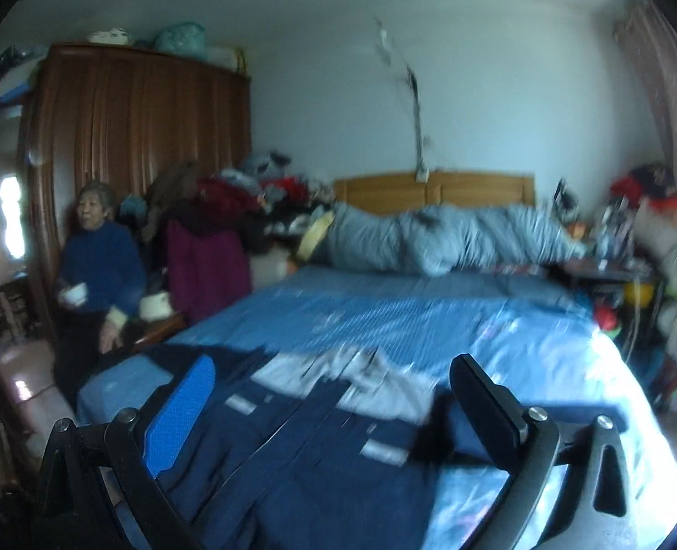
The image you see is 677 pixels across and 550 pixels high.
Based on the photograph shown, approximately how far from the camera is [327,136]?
6.785 feet

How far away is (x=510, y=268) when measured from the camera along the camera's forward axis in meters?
1.260

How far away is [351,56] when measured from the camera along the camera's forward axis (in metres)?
1.780

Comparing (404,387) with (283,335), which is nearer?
(404,387)

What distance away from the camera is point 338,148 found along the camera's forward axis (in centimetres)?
206.0

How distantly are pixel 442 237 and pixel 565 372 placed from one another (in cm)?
89.8

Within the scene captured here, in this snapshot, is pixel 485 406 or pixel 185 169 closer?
pixel 485 406

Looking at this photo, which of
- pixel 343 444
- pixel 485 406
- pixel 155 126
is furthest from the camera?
pixel 155 126

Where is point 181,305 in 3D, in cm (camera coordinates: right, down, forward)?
(-79.7, 15.4, 126.6)

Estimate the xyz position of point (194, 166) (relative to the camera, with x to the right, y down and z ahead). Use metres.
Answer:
(-0.984, -0.743, 1.640)

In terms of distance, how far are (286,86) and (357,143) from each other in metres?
0.920

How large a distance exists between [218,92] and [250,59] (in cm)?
64.2

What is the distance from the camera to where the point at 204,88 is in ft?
5.821

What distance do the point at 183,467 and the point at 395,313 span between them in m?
0.850

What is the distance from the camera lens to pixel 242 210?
1.582 m

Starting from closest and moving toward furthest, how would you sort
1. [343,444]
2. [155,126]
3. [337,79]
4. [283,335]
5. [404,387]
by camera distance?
[343,444] → [404,387] → [283,335] → [155,126] → [337,79]

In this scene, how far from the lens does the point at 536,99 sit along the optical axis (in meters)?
1.321

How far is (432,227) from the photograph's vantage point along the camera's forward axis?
1.351 metres

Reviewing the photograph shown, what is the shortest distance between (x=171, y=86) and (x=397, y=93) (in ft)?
5.688

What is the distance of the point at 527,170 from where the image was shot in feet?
4.953

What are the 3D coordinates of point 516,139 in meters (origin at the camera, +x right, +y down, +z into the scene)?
(1.232, -0.936, 1.488)

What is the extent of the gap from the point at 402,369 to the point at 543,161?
178.7 cm
